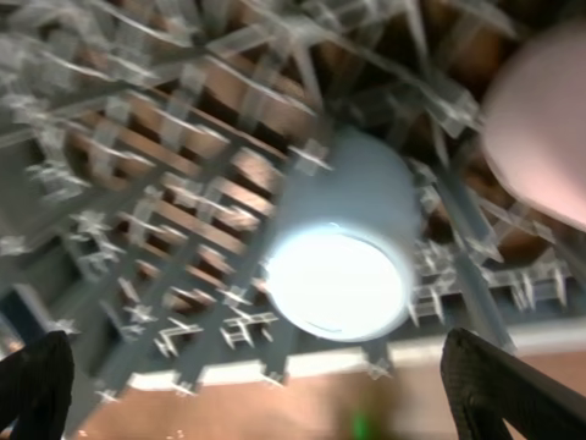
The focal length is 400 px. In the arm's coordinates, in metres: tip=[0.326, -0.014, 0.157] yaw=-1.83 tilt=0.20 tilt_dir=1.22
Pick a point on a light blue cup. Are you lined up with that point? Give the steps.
Light blue cup: at (343, 262)
Spot straight below the gripper: (291, 249)
Error right in the picture ≈ 0.019 m
Error up in the picture ≈ -0.003 m
Picture right, in the arm's axes = (cos(yaw), sin(yaw)) = (cos(-1.83), sin(-1.83)) = (-0.256, -0.967)
Picture up, in the arm's axes = (-sin(yaw), cos(yaw)) = (0.967, -0.256)
Move = error right · picture right + error up · picture up = 0.019 · (-0.256, -0.967) + (-0.003) · (0.967, -0.256) = (-0.008, -0.018) m
New position = tip + move = (0.326, -0.014) + (-0.008, -0.018) = (0.318, -0.032) m
Length of the move = √((-0.008)² + (-0.018)²) = 0.01970 m
Lined up (within 0.02 m)? 0.01970 < 0.02, so yes
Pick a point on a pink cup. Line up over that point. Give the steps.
Pink cup: at (575, 136)
Spot straight below the gripper: (291, 249)
Error right in the picture ≈ 0.083 m
Error up in the picture ≈ 0.046 m
Picture right, in the arm's axes = (cos(yaw), sin(yaw)) = (cos(-1.83), sin(-1.83)) = (-0.256, -0.967)
Picture up, in the arm's axes = (-sin(yaw), cos(yaw)) = (0.967, -0.256)
Move = error right · picture right + error up · picture up = 0.083 · (-0.256, -0.967) + 0.046 · (0.967, -0.256) = (0.023, -0.092) m
New position = tip + move = (0.326, -0.014) + (0.023, -0.092) = (0.349, -0.106) m
Length of the move = √(0.023² + (-0.092)²) = 0.095 m
Already lined up (within 0.02 m)? 0.095 ≥ 0.02, so no
